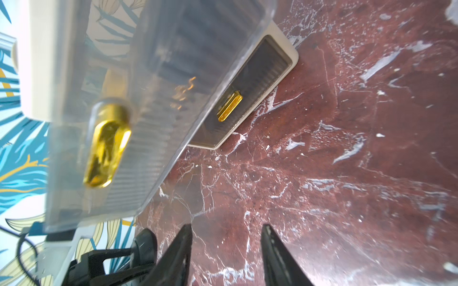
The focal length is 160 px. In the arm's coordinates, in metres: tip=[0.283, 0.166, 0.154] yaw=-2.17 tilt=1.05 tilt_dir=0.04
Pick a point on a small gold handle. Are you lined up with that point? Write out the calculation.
Small gold handle: at (236, 97)
Where the gripper would land if lowered straight down: (312, 215)
Offset right in the picture ≈ -0.057 m
Offset up in the picture ≈ 0.142 m
Picture right, in the arm's axes = (cos(yaw), sin(yaw)) = (cos(-2.17), sin(-2.17)) = (-0.564, -0.826)
Picture up, in the arm's axes = (-sin(yaw), cos(yaw)) = (0.826, -0.564)
Move = offset right * picture right + offset up * picture up = -0.057 * (-0.564, -0.826) + 0.142 * (0.826, -0.564) = (0.149, -0.033) m
New position = tip + move = (0.283, 0.166) + (0.149, -0.033) = (0.432, 0.133) m
Distance to move = sqrt(0.149^2 + (-0.033)^2) = 0.153 m
Lined up (within 0.02 m)? 0.153 >= 0.02, so no
